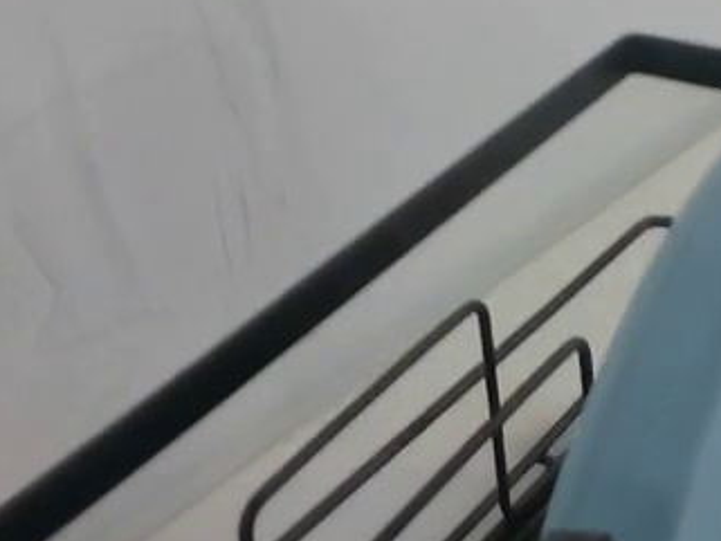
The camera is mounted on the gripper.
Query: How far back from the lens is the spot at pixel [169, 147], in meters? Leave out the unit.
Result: 0.357
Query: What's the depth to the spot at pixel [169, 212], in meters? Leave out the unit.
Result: 0.364
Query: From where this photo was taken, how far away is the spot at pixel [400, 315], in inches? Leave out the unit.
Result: 17.6
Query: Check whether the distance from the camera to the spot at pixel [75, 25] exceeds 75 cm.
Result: nope
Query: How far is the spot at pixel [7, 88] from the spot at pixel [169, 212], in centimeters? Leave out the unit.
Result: 5.8
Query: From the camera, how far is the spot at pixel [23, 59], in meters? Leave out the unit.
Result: 0.321
